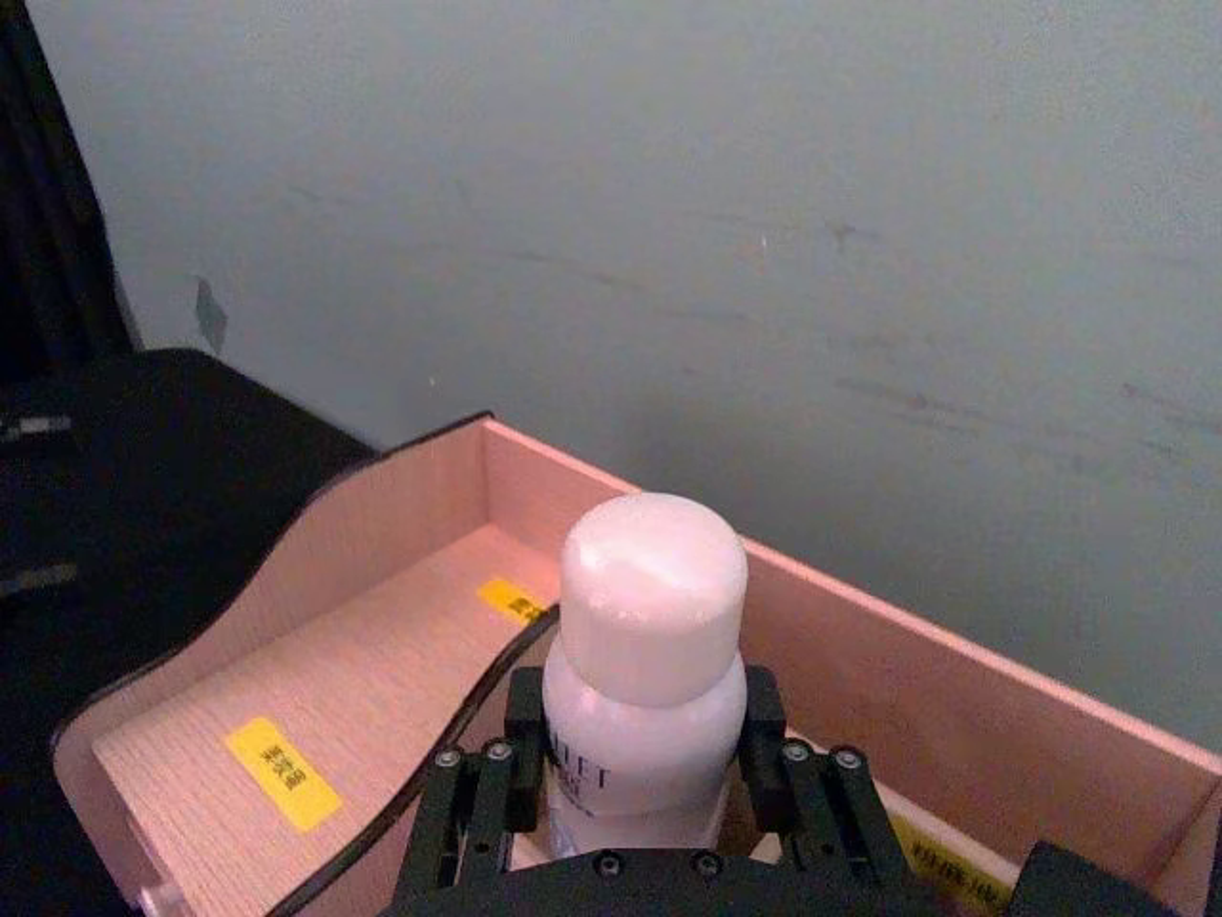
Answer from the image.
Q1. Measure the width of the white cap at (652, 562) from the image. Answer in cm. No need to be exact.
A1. 3 centimeters

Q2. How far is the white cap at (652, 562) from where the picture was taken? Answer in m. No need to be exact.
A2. 0.13 meters

